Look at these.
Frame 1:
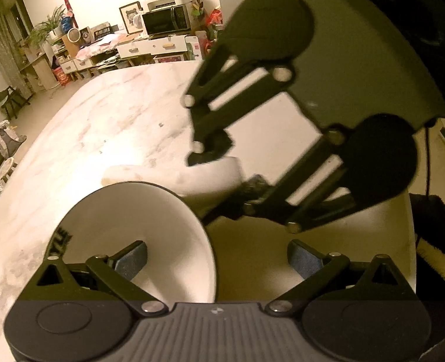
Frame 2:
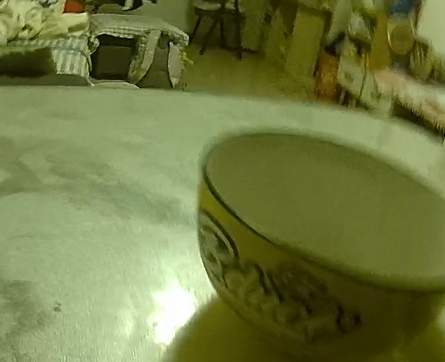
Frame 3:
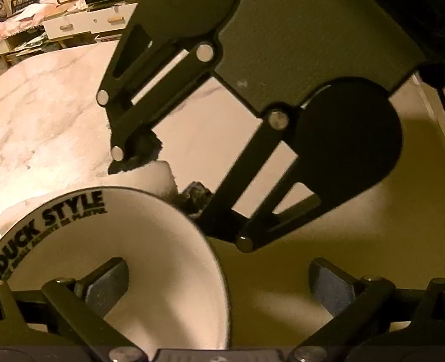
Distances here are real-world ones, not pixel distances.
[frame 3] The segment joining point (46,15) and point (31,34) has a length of 0.3 m.
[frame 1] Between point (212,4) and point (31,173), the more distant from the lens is point (212,4).
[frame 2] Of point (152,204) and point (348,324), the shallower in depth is point (348,324).
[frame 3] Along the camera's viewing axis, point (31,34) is 2.1 m out.
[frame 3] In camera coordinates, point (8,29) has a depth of 2.0 m.
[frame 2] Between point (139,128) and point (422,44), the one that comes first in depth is point (139,128).
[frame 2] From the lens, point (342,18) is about 3.8 m away.
